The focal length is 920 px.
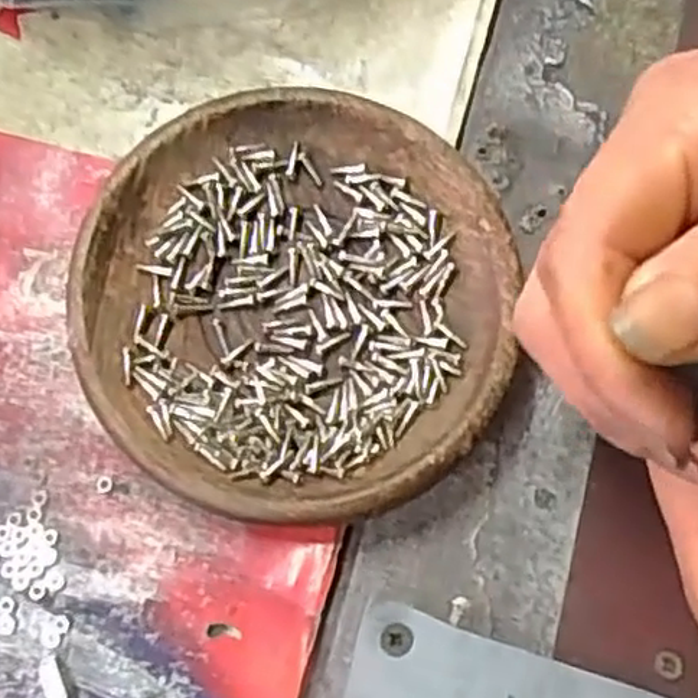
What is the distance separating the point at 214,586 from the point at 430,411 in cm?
7.0

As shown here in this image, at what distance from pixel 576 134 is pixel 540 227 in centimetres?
3.1

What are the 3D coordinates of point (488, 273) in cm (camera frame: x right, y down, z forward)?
(3.6, -2.0, 23.7)

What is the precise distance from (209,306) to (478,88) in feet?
0.34

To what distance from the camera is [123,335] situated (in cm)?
24.1

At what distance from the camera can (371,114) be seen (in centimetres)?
24.7

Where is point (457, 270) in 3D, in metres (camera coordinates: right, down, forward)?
(0.029, -0.021, 0.242)

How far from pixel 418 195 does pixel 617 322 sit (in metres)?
0.10

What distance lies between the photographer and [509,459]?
241 millimetres

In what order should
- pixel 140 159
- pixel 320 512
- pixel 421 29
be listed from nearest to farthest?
pixel 320 512, pixel 140 159, pixel 421 29

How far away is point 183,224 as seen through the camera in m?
0.25

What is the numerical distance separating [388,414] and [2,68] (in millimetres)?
158

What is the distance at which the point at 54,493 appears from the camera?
24.0cm

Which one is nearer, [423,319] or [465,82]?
[423,319]

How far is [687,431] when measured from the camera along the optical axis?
0.17m

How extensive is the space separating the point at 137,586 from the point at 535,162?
159 mm

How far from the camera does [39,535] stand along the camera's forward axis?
0.778ft

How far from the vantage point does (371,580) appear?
0.23 m

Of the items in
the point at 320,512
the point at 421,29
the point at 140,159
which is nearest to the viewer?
the point at 320,512

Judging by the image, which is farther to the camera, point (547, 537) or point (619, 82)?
point (619, 82)

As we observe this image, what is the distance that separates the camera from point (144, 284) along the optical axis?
247mm

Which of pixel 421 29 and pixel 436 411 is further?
pixel 421 29

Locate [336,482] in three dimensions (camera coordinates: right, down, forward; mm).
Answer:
(-3, 33, 224)
